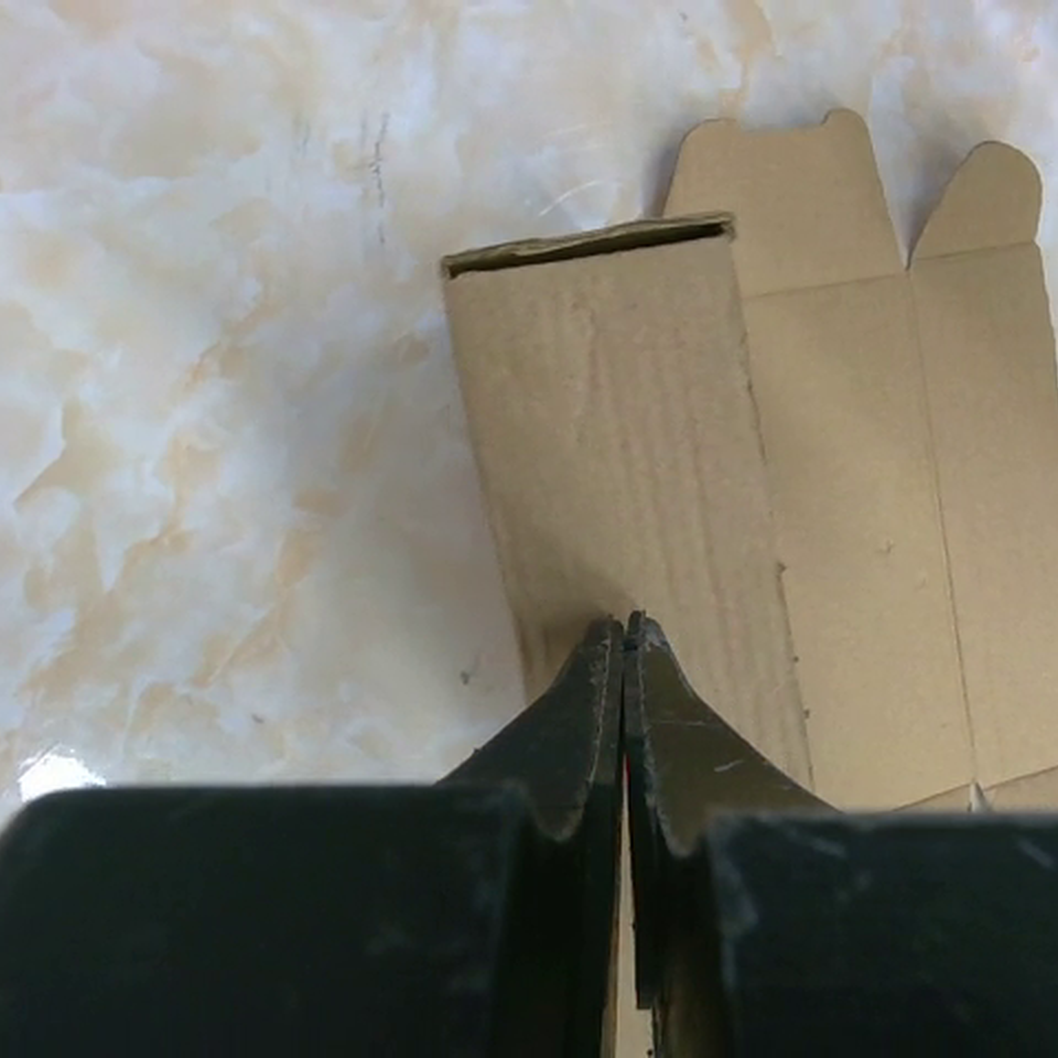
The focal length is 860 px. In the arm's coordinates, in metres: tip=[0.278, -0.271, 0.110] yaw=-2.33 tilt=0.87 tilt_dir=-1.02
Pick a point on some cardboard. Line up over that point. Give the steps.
Cardboard: at (600, 342)
Spot straight below the gripper: (528, 586)
Error right in the picture ≈ -0.004 m
Error up in the picture ≈ 0.050 m
Picture right, in the arm's axes = (cos(yaw), sin(yaw)) = (cos(-2.33), sin(-2.33)) = (-0.688, -0.725)
Picture up, in the arm's axes = (-sin(yaw), cos(yaw)) = (0.725, -0.688)
Move = error right × picture right + error up × picture up = -0.004 × (-0.688, -0.725) + 0.050 × (0.725, -0.688) = (0.039, -0.032) m
Goal = tip + move = (0.278, -0.271) + (0.039, -0.032) = (0.317, -0.303) m
Length of the move = √(0.039² + (-0.032)²) = 0.050 m
Lined up already (within 0.02 m)? 0.050 ≥ 0.02, so no
